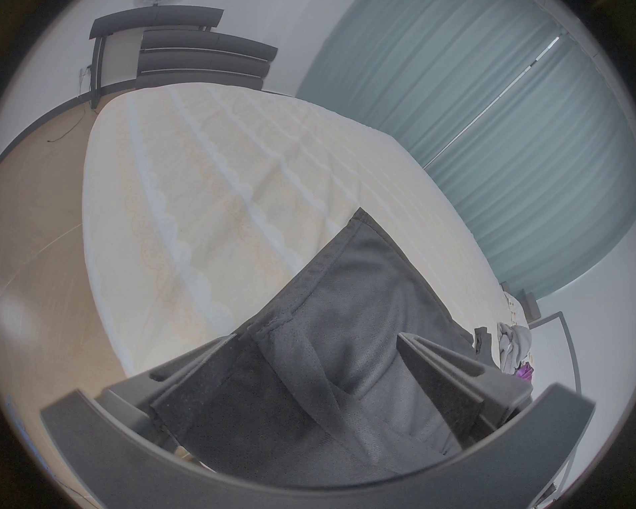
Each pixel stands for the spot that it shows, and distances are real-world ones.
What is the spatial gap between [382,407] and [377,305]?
3.87 inches

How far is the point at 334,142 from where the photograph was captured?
0.352 m

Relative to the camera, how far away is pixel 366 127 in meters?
0.720

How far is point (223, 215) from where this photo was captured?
138 mm

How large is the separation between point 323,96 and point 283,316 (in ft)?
6.969

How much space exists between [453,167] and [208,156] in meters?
1.592

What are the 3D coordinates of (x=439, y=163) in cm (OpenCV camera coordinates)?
(96.8, -72.8, 110.3)

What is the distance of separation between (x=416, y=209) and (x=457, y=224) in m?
0.505

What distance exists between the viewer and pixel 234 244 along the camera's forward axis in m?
0.133

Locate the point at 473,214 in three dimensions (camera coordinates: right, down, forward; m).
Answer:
(1.270, -0.323, 1.095)

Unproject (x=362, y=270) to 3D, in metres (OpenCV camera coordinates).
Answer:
(0.048, 0.017, 0.185)

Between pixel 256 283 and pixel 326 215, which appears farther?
pixel 326 215

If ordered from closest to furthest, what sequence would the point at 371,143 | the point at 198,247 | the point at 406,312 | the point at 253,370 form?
the point at 253,370 → the point at 198,247 → the point at 406,312 → the point at 371,143

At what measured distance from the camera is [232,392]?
0.260ft

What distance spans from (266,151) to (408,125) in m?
1.514

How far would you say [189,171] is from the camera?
0.450 feet

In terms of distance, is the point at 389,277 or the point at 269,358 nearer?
the point at 269,358

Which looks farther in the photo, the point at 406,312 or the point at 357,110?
the point at 357,110

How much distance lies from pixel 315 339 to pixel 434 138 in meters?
1.622

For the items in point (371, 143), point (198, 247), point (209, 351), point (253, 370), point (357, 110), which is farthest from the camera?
point (357, 110)

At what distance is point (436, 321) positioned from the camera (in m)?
0.212

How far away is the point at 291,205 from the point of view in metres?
0.184

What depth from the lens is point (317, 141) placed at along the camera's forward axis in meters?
0.306
